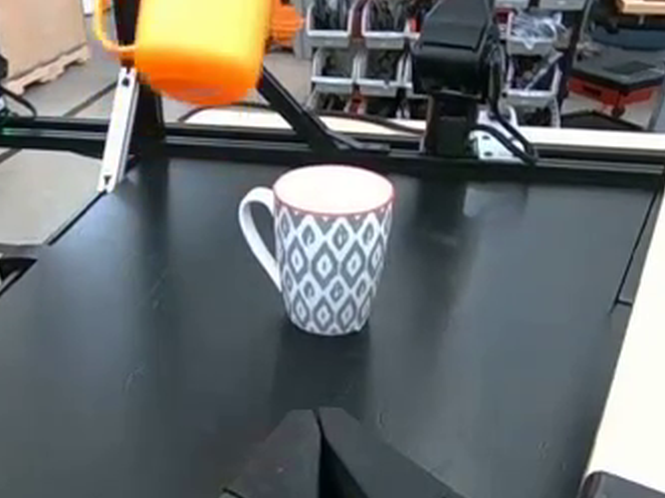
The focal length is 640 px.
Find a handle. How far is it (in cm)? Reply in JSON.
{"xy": [262, 197], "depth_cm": 44.7}
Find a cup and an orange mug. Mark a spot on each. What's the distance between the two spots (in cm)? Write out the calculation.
Cup: at (330, 201), depth ≈ 43.0 cm
Orange mug: at (195, 53), depth ≈ 39.6 cm
Difference across the image ≈ 12.2 cm
Depth difference = 43.0 - 39.6 = 3.4 cm
Distance = sqrt(difference across the image^2 + depth difference^2) = sqrt(12.2^2 + 3.4^2) = 12.7 cm
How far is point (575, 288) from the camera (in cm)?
52.1
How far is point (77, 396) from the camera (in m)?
0.43
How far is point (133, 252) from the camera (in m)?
0.59
